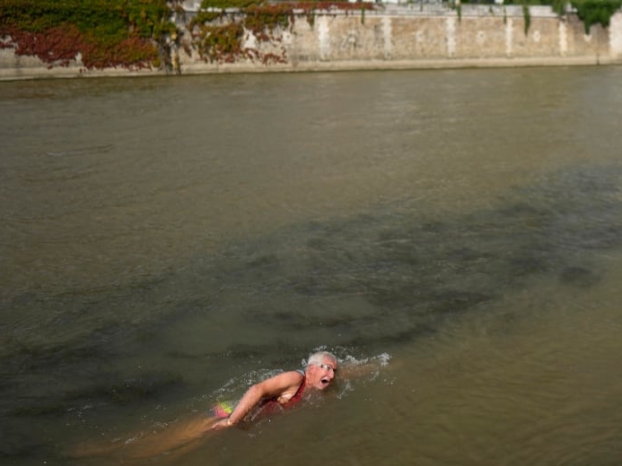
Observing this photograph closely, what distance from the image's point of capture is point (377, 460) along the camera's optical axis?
3.74 metres

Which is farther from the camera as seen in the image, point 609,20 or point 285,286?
point 609,20

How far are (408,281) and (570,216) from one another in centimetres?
256

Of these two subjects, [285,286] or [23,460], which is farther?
[285,286]

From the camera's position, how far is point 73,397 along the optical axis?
14.1 ft

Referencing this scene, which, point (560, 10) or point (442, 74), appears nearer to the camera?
point (442, 74)

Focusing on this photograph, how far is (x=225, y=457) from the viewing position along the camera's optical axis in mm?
3723

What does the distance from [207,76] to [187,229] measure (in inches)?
617

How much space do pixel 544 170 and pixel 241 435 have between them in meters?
6.97

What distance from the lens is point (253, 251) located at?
22.0 feet

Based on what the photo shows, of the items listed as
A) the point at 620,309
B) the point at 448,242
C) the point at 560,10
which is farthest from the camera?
the point at 560,10

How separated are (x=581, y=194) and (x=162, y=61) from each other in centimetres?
1649

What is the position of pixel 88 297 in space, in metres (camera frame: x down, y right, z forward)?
(0.49, -1.67, 5.66)

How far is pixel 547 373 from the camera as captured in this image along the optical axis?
456cm

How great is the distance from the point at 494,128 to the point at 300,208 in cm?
601

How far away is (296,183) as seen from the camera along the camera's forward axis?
30.2ft

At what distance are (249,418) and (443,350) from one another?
1.46 metres

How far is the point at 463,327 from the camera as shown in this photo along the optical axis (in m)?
5.17

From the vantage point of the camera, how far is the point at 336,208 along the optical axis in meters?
8.08

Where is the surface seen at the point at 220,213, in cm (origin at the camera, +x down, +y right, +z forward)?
(-20, -95, 790)

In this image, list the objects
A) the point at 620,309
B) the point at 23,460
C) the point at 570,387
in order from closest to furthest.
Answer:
the point at 23,460 → the point at 570,387 → the point at 620,309

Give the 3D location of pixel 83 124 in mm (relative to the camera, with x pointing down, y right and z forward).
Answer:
(-1920, -4014, 13276)

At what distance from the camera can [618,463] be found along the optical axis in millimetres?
3668
